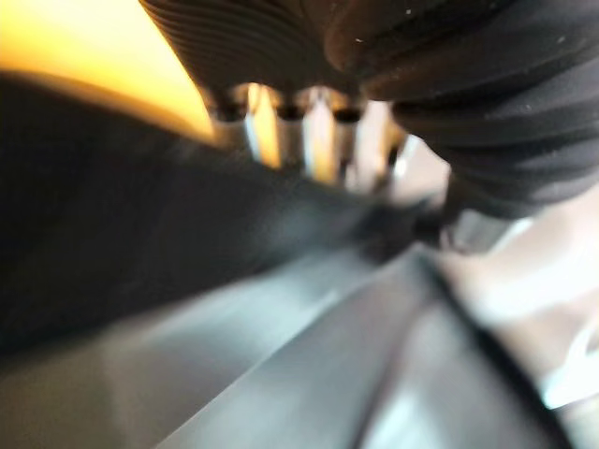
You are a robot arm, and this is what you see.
**How much distance separates the camera from the spot at pixel [96, 303]?
(A) 7 inches (B) 4 inches**
B

**what's the real distance the spot at pixel [161, 199] to the spot at pixel [96, 303]
(A) 1 inch (B) 2 inches**
B

**Looking at this photo, is the spot at pixel [95, 331] or the spot at pixel [175, 421] farther from where the picture was taken?
(A) the spot at pixel [175, 421] (B) the spot at pixel [95, 331]**
B

**Which one is closer up, the spot at pixel [347, 20] or the spot at pixel [299, 423]?
(A) the spot at pixel [299, 423] (B) the spot at pixel [347, 20]**
B

**Is the camera more than 7 inches away from the spot at pixel [161, 199]?
(A) Yes (B) No**
B

**Let me know the depth of the spot at pixel [37, 297].
(A) 3 inches (B) 6 inches**
A

**Compute the norm of the vector from the spot at pixel [299, 423] to the spot at pixel [37, 297].
(A) 10 inches (B) 16 inches (C) 6 inches**
C

